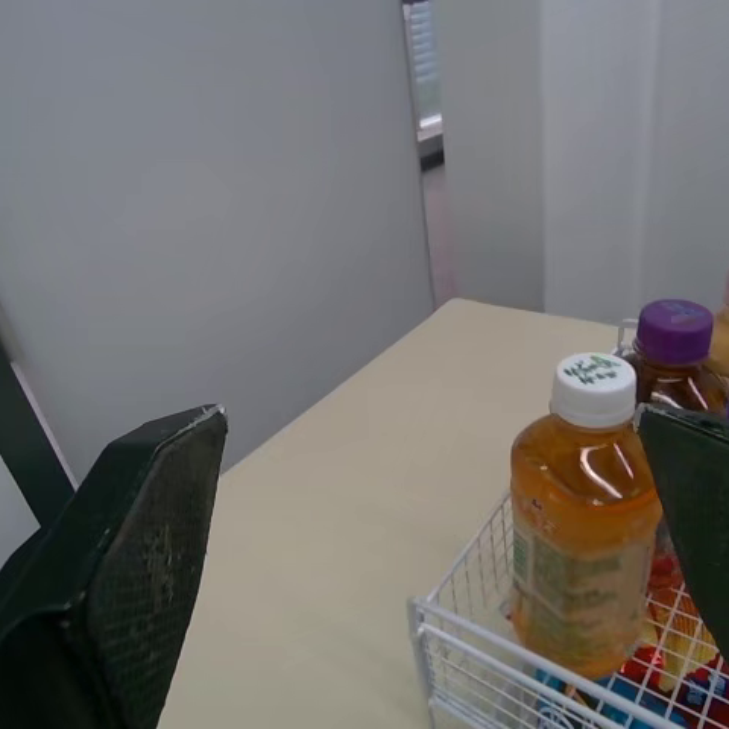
Operator: For a 0.019 m opening, is the white cap narrow enough?
Robot: nope
Operator: Depth of the white cap from the viewer, in meters?
Robot: 0.233
Operator: How far from the camera would you say the orange bottle at pixel (586, 509) is, in meters?
Robot: 0.231
